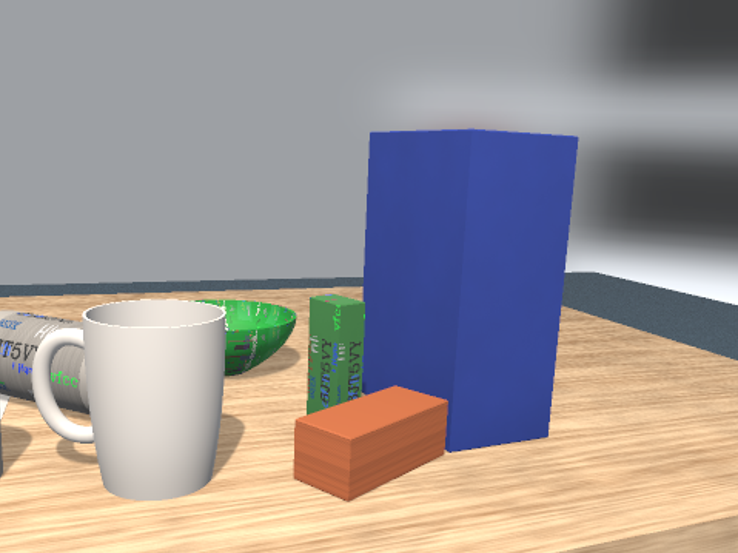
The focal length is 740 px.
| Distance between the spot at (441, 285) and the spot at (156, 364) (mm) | 191 |
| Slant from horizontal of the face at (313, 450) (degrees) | 90 |
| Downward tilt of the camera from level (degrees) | 9 |
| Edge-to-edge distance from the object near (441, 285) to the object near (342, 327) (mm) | 32 |
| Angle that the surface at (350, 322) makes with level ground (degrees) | 90 |
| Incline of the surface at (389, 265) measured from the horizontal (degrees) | 90 |
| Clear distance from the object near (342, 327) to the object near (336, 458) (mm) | 33 |
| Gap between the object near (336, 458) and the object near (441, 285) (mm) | 5 |
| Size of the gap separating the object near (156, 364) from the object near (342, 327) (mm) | 93 |
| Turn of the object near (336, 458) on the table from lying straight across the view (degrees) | 50 |
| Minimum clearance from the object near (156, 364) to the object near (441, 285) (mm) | 142 |
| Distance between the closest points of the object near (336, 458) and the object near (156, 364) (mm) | 42 |
